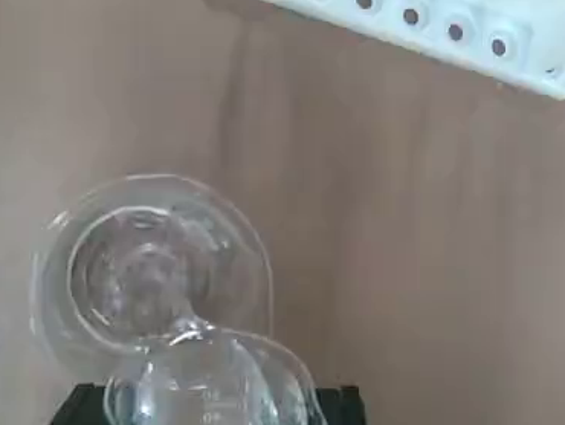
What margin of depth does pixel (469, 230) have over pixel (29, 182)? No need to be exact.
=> About 6 centimeters
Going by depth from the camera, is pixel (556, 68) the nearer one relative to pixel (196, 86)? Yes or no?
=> No
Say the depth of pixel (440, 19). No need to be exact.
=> About 32 centimeters
